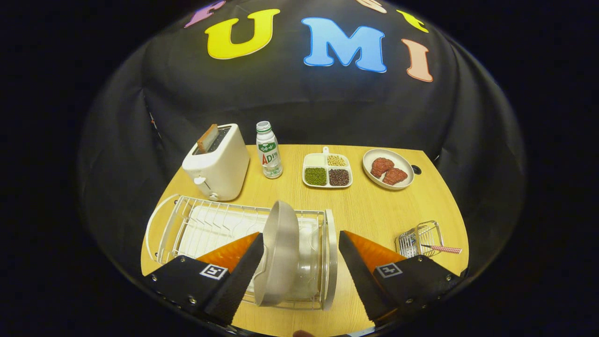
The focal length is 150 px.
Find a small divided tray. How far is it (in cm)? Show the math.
Position in the image: (315, 159)
Edges: (303, 167), (350, 167)
Size in the image = 350 - 303 = 47 px
Real size ≈ 16.3 cm
Distance = focal length × real size / size in the image = 150 × 16.3 / 47 = 52.0 cm
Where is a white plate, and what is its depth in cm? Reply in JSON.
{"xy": [375, 153], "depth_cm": 56.4}
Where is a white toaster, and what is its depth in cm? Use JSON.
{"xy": [215, 169], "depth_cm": 32.1}
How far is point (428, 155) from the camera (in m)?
0.74
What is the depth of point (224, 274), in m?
0.06
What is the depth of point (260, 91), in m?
0.50
